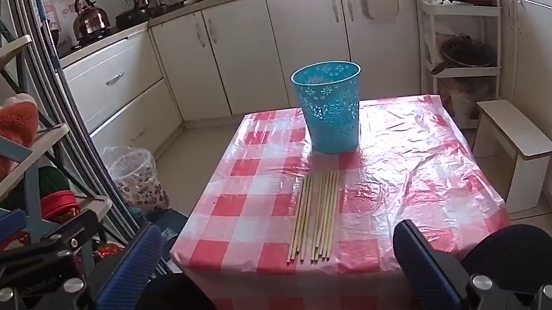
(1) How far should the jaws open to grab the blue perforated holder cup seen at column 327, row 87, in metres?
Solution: 0.110 metres
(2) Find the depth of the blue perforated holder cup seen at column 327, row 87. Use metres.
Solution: 0.481 metres
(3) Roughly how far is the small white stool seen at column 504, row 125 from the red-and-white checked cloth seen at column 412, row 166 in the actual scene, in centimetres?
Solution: 61.5 centimetres
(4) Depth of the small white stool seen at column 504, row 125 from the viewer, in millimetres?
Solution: 750 millimetres
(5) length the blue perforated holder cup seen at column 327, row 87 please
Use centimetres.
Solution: 19.5 centimetres
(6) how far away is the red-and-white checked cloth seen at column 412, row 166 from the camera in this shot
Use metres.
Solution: 0.474 metres
